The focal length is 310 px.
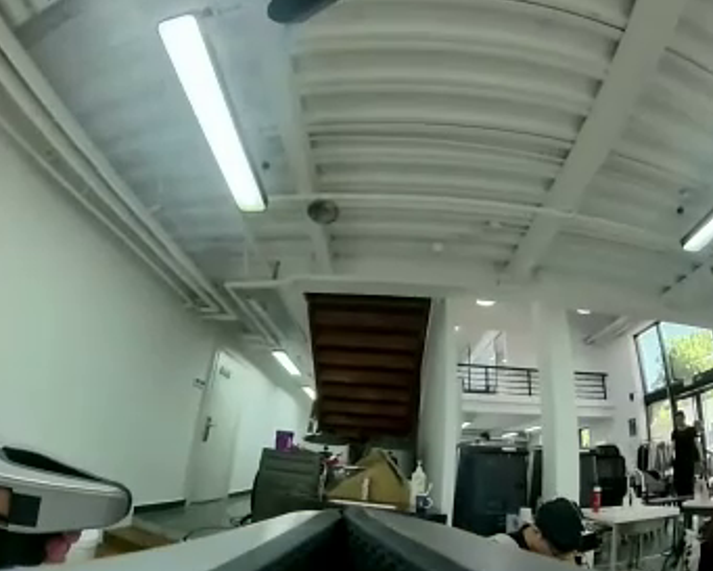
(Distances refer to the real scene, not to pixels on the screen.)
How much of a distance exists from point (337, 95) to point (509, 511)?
3.069 m

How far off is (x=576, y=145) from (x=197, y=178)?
2.480 metres

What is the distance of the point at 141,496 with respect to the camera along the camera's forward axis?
2.189m

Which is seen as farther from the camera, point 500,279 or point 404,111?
point 500,279

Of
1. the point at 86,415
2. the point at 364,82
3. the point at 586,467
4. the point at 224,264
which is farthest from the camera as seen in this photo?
the point at 224,264

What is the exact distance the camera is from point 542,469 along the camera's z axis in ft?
6.846

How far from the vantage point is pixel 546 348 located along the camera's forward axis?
7.880 ft

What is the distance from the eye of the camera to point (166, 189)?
2268 millimetres

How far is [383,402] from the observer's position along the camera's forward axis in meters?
3.838

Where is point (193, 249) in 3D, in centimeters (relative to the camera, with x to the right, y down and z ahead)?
(-159.8, -39.5, 295.1)

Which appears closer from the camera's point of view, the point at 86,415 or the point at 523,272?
the point at 86,415

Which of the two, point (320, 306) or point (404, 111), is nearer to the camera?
point (404, 111)

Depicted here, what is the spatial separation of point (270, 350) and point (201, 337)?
44.47 inches

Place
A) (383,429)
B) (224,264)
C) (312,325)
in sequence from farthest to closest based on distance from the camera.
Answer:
(383,429) → (312,325) → (224,264)

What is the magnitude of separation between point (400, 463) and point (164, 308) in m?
2.906

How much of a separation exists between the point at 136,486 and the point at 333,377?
2462 millimetres

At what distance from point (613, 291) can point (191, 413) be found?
4.719 meters

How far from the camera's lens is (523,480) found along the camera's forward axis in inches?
81.86

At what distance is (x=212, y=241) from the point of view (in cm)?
283.9

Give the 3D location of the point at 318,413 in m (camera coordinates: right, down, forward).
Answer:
(-0.495, 1.670, 3.902)

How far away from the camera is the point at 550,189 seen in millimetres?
1990

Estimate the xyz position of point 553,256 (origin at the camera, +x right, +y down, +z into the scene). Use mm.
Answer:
(1720, -309, 2590)

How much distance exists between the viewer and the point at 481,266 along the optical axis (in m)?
2.797
